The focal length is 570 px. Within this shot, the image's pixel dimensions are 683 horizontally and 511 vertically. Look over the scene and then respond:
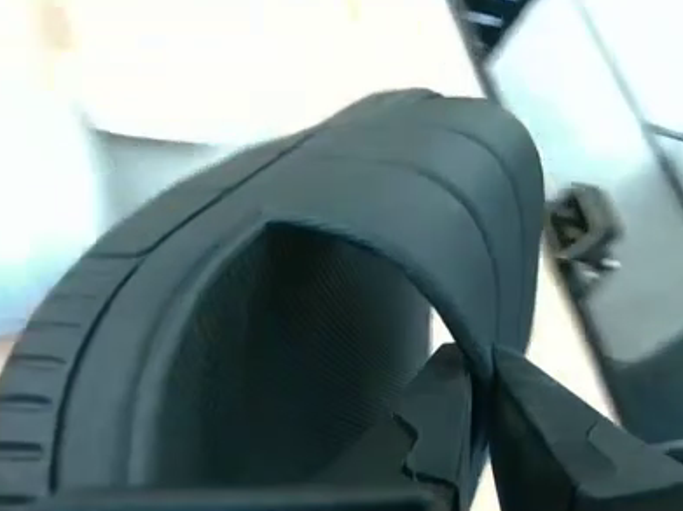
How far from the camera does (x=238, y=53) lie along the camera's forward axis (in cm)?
43.1

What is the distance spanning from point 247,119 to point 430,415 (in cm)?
35.3

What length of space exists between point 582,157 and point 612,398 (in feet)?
5.028

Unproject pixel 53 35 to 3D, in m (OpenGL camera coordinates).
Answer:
(-0.183, 0.141, -0.395)

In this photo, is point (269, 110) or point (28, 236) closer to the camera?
point (28, 236)

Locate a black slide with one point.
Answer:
(261, 283)

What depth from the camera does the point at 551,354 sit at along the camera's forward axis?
1.269ft

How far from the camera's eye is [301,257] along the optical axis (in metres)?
0.141

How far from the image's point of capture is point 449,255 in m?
0.101

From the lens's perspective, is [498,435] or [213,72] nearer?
[498,435]

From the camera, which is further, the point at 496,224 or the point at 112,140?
the point at 112,140

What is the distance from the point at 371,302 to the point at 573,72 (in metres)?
2.163

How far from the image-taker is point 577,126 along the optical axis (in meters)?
1.825

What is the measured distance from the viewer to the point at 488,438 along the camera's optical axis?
0.295 ft

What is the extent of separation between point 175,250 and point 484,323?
5.7cm

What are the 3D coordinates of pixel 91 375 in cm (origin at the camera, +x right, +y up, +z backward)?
(-3.8, -1.8, -9.1)

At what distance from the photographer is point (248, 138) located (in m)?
0.391

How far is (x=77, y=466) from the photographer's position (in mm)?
84
